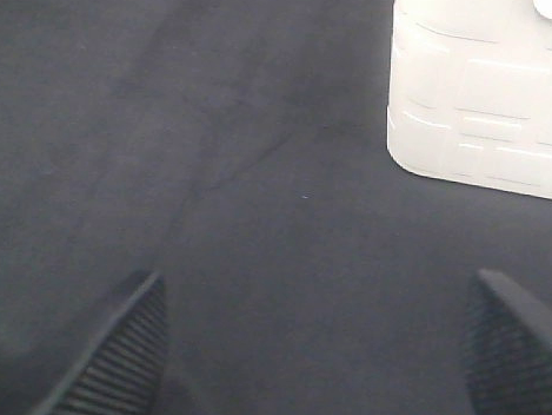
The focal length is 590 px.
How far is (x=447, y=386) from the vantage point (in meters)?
0.362

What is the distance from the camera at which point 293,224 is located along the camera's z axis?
0.433 metres

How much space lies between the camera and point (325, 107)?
0.500m

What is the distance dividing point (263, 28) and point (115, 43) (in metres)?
0.139

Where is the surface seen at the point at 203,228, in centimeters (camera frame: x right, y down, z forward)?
(-5.3, 1.5, 43.4)

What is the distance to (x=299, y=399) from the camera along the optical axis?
0.362 metres

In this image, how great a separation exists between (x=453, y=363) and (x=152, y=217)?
23.1cm

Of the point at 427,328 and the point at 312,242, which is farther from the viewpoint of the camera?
the point at 312,242

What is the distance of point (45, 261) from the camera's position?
1.393 feet

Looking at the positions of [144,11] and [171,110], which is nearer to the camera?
[171,110]

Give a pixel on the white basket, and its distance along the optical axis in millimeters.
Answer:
(538, 87), 345 millimeters

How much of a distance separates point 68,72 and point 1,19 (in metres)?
0.112

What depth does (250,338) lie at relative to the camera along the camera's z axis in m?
0.384

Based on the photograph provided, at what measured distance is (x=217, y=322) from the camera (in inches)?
15.44

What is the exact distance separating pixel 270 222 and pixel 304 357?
10.4 cm

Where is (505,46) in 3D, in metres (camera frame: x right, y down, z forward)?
(0.132, -0.092, 0.326)

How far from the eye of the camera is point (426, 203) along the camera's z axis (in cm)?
43.8

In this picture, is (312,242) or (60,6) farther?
(60,6)
